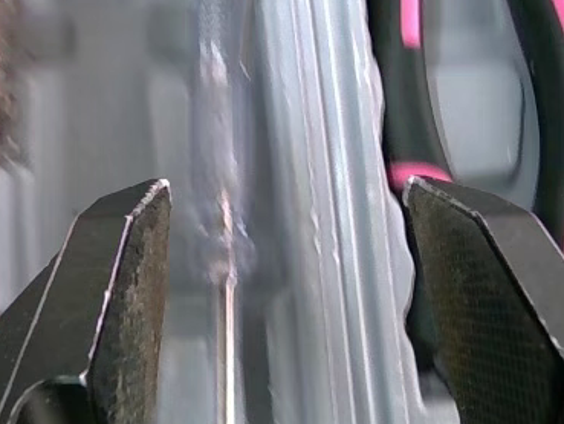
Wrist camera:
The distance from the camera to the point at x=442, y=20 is 136 mm.
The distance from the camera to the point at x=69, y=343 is 60 mm.
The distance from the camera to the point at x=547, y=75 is 137 mm.
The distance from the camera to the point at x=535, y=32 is 137 mm.
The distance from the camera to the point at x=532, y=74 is 139 mm.
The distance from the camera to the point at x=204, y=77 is 124 mm.
